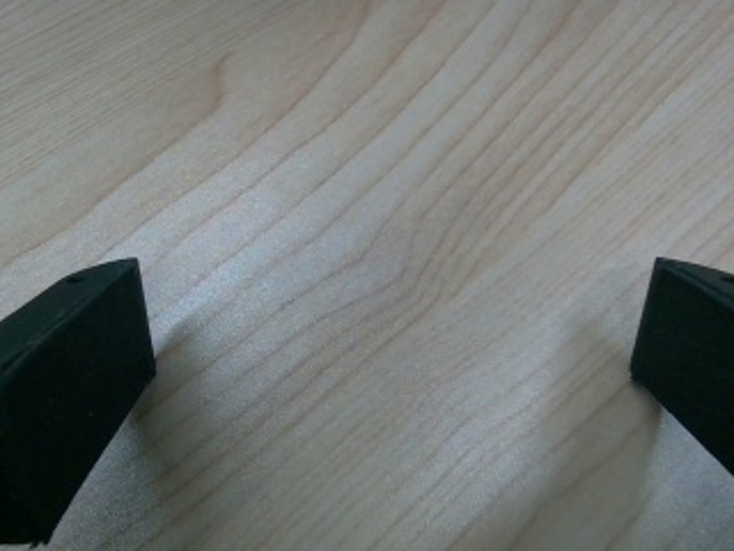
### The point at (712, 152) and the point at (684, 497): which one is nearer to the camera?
point at (684, 497)

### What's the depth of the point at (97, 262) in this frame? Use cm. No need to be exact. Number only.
11

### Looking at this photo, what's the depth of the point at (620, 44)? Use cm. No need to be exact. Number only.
14

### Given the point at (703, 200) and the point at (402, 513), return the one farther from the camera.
point at (703, 200)

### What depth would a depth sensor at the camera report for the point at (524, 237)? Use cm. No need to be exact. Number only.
11

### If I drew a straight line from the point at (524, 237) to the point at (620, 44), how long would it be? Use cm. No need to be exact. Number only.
7

